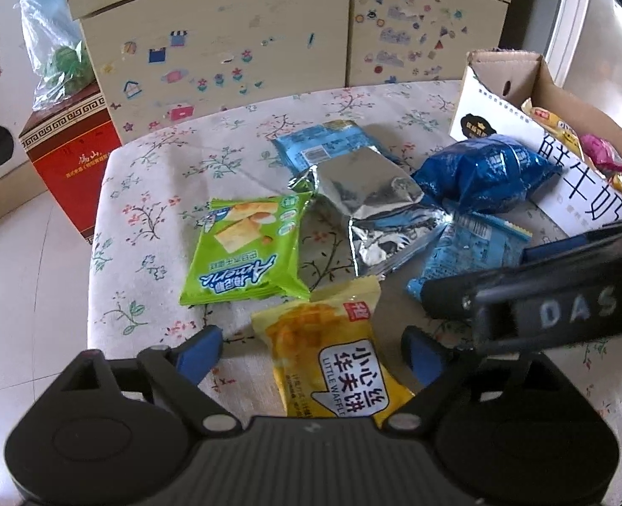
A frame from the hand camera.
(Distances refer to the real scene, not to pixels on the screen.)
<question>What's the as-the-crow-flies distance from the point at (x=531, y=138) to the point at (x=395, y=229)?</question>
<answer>144 mm</answer>
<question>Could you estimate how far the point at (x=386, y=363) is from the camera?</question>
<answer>144 mm</answer>
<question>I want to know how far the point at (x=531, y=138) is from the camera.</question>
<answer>185 mm</answer>
